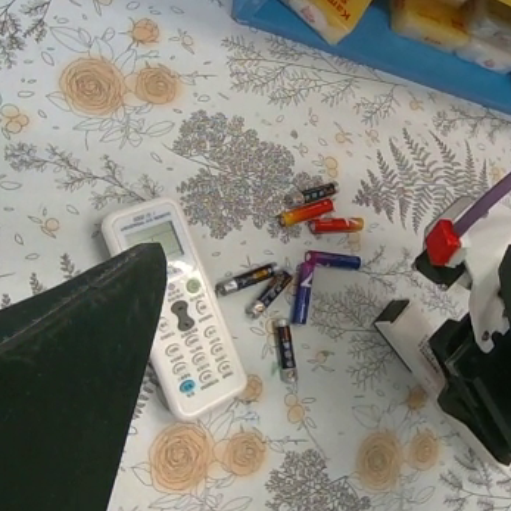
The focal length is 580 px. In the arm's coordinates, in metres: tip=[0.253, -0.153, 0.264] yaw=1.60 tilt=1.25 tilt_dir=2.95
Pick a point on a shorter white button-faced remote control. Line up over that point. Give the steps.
Shorter white button-faced remote control: pixel (195, 358)
Spot straight below the gripper: (111, 323)
Gap right in the image ~ 0.044 m
Gap up in the image ~ -0.019 m
Image right, in the arm's axes = (cos(yaw), sin(yaw)) = (cos(1.60), sin(1.60)) = (-0.029, 1.000)
Image up, in the arm's axes = (-sin(yaw), cos(yaw)) = (-1.000, -0.029)
Move = gap right * image right + gap up * image up = 0.044 * (-0.029, 1.000) + (-0.019) * (-1.000, -0.029) = (0.018, 0.045) m
Target = tip + move = (0.253, -0.153) + (0.018, 0.045) = (0.271, -0.108) m
Distance to move = sqrt(0.018**2 + 0.045**2) = 0.048 m
Lined up to begin with (within 0.02 m)? 0.048 >= 0.02, so no
